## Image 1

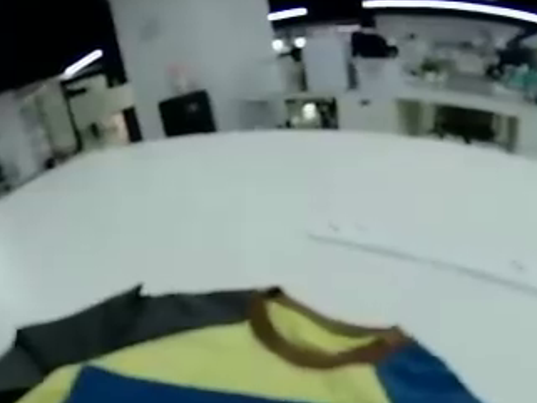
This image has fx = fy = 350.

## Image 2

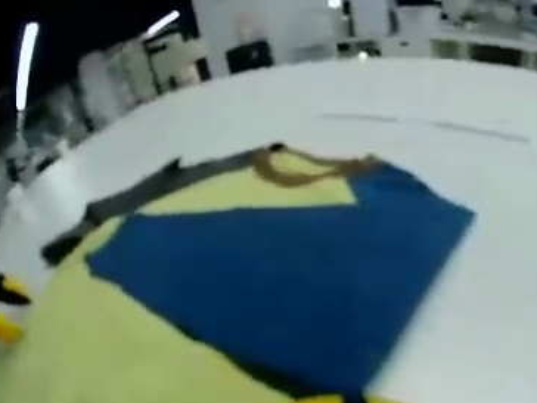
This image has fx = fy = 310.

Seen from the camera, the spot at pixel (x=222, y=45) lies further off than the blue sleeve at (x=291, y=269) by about 2869mm.
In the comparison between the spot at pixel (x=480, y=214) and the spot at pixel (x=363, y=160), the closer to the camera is the spot at pixel (x=480, y=214).
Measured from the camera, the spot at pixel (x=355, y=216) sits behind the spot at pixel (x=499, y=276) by 76mm.
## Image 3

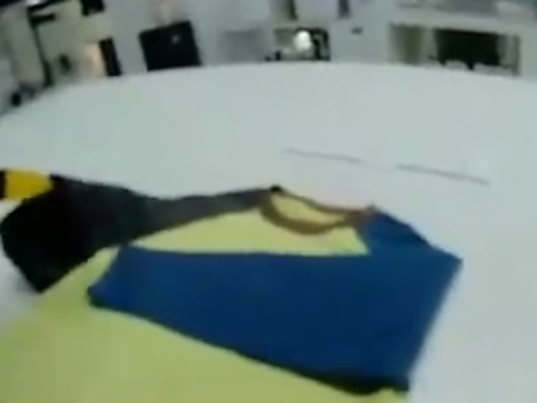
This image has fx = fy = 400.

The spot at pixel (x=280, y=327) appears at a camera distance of 289mm.
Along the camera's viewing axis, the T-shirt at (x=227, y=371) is 258mm out.
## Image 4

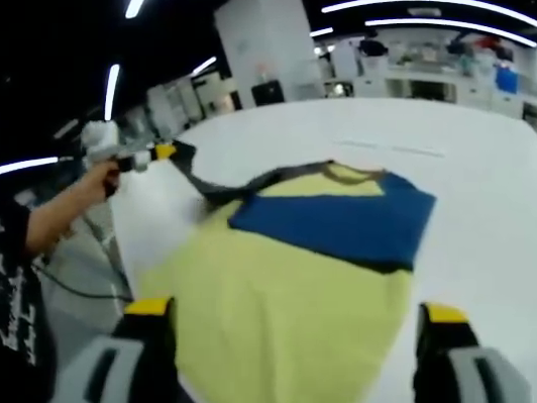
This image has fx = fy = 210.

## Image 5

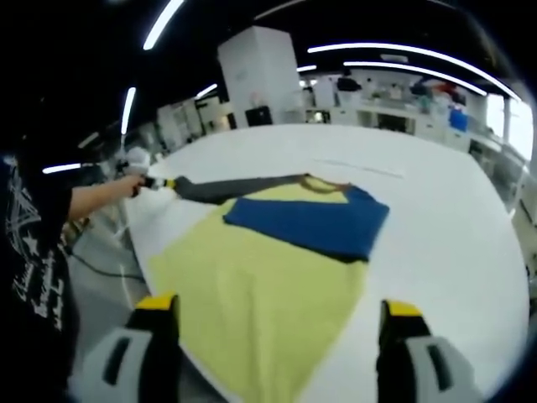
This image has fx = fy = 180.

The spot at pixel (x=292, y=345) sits 159mm from the camera.
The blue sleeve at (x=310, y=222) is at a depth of 304mm.
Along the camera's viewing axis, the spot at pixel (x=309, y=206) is 341mm out.
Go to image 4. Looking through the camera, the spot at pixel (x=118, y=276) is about 350mm away.
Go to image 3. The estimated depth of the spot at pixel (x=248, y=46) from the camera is 2906mm.
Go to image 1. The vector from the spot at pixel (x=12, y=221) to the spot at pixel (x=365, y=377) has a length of 1056mm.
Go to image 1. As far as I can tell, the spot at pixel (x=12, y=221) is 860mm from the camera.
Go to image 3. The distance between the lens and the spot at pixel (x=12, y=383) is 265mm.
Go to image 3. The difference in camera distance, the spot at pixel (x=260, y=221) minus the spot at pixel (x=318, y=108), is -329mm.
